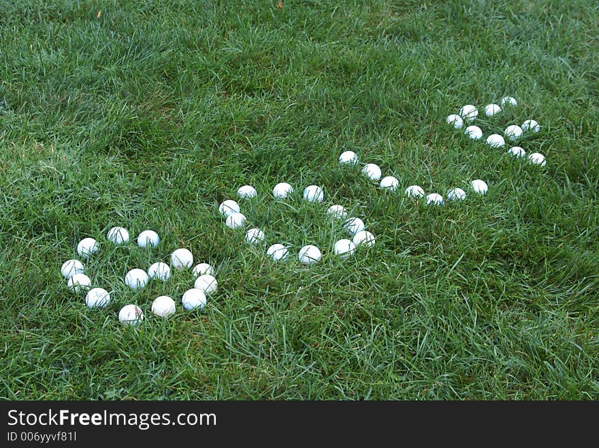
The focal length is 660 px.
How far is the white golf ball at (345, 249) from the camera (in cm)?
294.1
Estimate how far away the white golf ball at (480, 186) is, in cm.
333.6
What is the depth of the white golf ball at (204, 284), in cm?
274.0
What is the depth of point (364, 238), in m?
2.99
